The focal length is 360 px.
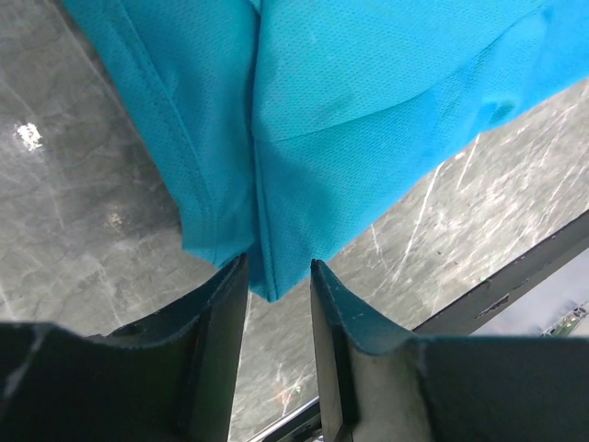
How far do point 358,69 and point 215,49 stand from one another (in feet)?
0.169

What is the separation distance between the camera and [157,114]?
0.118 m

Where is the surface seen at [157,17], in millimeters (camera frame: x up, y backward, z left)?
(59, -103, 39)

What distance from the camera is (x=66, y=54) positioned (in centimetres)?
10.2

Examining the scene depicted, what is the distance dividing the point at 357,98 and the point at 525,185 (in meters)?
0.250

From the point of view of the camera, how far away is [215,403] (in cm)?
9.4

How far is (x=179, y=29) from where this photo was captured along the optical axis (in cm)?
10.6

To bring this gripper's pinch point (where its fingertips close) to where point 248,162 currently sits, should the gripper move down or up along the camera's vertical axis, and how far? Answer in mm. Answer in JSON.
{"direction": "up", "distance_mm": 42}

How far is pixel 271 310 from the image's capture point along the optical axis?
0.756 ft

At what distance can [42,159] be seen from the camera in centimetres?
11.5

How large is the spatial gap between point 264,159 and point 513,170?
0.236 m

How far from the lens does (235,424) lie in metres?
0.307

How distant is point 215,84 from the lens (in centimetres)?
11.9

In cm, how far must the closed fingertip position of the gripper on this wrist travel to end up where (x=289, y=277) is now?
1.7

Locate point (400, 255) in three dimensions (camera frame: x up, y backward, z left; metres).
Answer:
(-0.024, -0.272, -0.081)

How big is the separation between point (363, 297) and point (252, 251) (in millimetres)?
149

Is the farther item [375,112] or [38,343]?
[375,112]

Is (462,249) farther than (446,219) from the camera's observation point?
Yes

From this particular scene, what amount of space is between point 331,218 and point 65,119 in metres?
0.102

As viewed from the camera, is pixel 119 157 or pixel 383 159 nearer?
pixel 119 157

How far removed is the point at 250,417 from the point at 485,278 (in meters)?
0.291

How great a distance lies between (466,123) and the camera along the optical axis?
6.91 inches

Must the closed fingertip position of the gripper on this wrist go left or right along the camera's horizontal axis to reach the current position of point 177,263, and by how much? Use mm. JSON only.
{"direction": "left", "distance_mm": 49}

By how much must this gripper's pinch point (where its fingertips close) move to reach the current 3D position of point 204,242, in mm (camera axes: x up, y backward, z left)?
(10, -3, 31)

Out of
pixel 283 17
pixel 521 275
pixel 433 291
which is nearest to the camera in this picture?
pixel 283 17

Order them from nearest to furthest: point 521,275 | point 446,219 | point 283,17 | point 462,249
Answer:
point 283,17 → point 446,219 → point 462,249 → point 521,275

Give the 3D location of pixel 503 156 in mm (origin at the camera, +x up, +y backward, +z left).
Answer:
(49, -261, -154)
